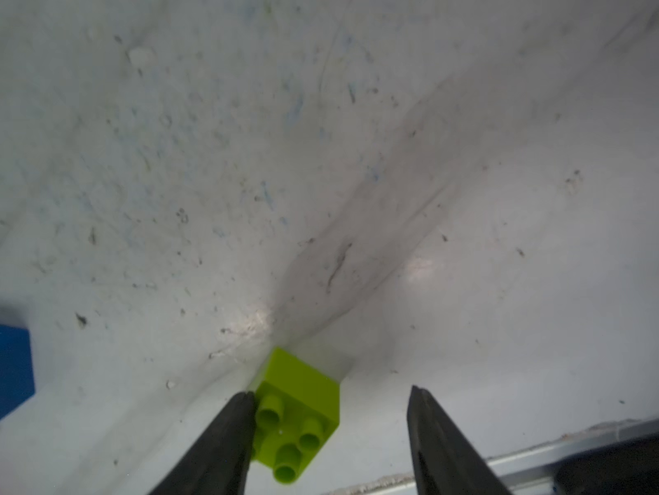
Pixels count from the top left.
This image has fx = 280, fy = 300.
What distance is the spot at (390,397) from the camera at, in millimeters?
I'd say 114 millimeters.

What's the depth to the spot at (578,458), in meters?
0.12 meters.

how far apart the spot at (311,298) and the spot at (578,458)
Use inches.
roughly 5 inches

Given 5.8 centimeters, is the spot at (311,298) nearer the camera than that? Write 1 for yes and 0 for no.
0

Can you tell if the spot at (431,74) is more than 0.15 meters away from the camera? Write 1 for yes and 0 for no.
0

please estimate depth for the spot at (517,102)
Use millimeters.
85 millimeters from the camera.

